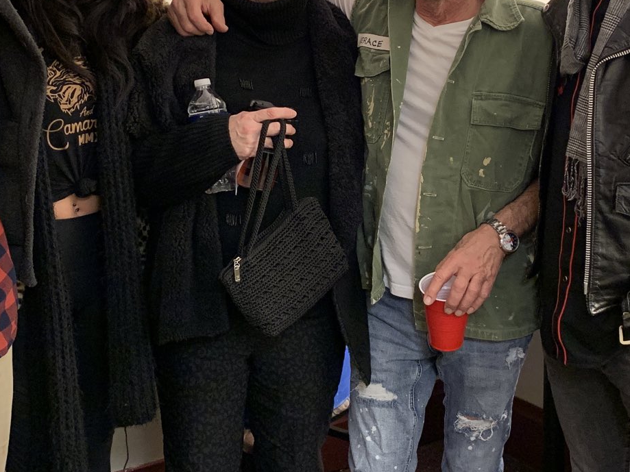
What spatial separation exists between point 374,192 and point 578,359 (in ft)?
1.58

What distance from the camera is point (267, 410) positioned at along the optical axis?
1.77 m

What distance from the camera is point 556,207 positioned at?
5.08ft

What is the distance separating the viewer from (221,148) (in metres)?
1.57

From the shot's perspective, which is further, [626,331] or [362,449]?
[362,449]

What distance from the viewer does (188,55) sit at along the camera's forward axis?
1666mm

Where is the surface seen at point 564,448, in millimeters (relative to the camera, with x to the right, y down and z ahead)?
(651, 556, 2406)

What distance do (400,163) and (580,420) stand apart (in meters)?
0.58

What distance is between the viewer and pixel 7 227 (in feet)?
5.11

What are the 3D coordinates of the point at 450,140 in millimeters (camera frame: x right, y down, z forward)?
(241, -170, 1648)

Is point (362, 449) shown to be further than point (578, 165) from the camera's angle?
Yes

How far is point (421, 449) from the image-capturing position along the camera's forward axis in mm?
3089

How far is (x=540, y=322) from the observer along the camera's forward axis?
1.68 m

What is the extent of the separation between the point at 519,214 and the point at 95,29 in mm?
843

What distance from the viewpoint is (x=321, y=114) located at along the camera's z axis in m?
1.69

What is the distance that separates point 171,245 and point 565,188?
2.28ft

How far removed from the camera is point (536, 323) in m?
1.71

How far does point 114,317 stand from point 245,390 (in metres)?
0.29

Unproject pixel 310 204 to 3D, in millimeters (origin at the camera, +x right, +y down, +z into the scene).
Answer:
(-9, -56, 1641)

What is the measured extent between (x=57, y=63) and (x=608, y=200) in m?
0.98
